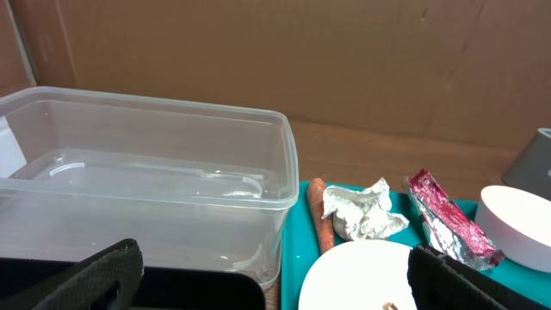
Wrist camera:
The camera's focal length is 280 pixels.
left or right from the fingertips to the napkin located at (366, 209): right
lens-to-napkin located at (366, 209) distance (cm): 31.5
